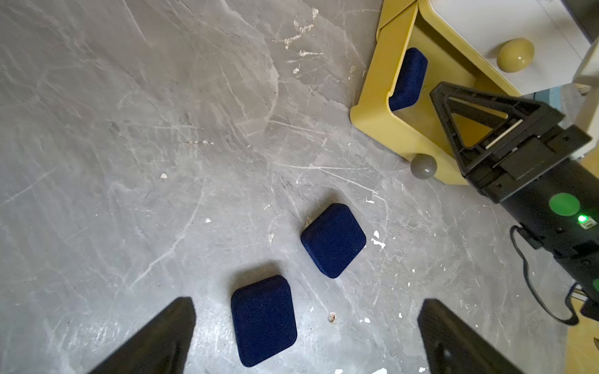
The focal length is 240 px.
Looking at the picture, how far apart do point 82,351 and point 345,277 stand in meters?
0.234

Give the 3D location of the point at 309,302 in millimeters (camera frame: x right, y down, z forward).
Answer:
(11, 115, 260)

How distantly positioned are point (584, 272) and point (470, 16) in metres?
0.224

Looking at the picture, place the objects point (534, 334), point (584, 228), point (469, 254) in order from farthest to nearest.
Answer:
point (534, 334) → point (469, 254) → point (584, 228)

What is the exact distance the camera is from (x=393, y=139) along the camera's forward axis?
27.0 cm

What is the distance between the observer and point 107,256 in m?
0.186

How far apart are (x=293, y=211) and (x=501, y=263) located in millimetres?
408

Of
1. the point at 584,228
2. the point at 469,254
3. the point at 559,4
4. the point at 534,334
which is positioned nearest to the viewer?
the point at 584,228

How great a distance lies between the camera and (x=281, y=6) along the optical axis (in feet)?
0.794

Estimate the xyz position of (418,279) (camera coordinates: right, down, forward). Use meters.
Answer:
(0.162, 0.118, 0.328)

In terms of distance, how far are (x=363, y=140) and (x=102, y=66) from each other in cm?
25.5

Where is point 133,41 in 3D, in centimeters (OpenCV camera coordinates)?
(-13.4, -11.0, 19.0)

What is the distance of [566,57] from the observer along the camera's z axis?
236 mm

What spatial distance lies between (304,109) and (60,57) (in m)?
0.197

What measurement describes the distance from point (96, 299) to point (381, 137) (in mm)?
296

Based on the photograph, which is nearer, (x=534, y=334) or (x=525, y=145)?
(x=525, y=145)

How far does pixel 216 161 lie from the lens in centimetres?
21.7

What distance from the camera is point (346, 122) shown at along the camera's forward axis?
0.278m

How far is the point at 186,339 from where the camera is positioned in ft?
0.313

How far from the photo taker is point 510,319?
1.408ft

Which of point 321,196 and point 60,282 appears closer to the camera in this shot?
point 60,282

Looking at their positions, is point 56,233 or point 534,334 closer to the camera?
point 56,233

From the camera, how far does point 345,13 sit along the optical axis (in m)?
0.276
